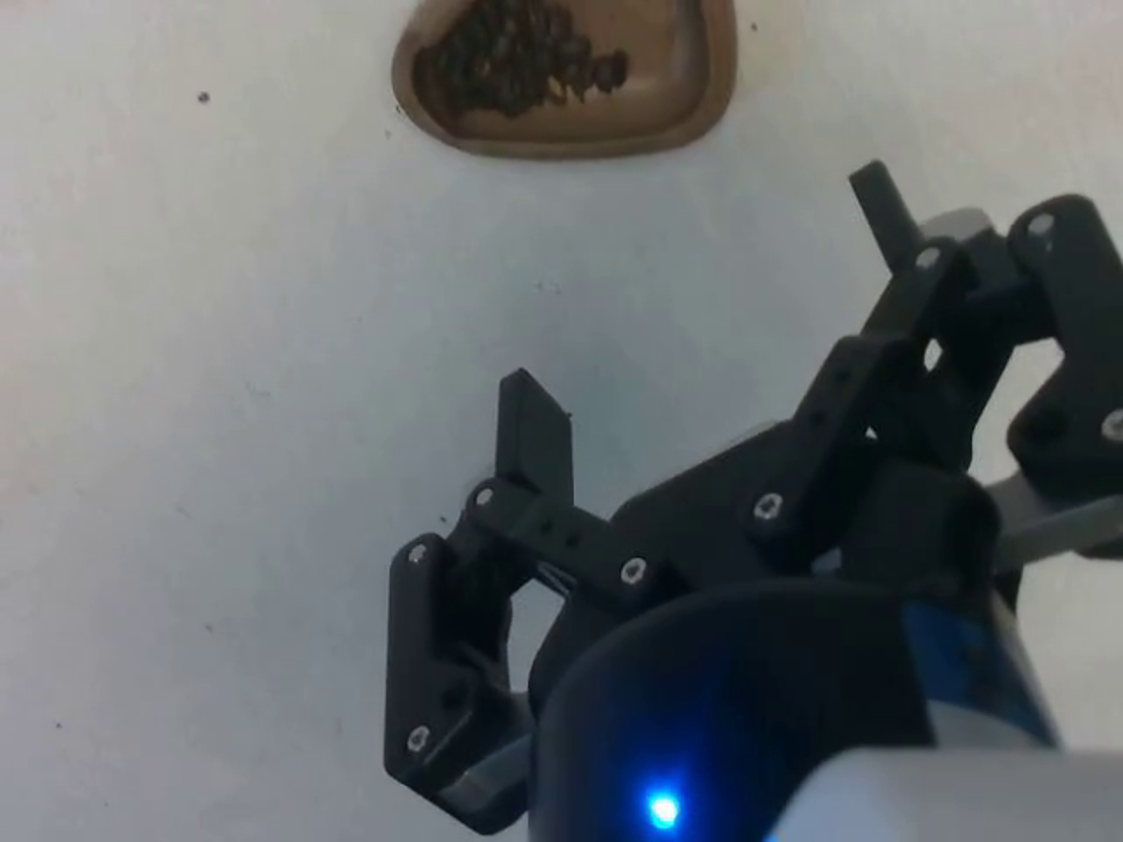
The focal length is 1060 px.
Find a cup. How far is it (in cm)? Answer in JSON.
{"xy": [685, 88], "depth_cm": 30.2}
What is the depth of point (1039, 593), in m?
0.45
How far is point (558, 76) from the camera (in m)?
0.31
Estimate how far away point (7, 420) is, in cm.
40.8
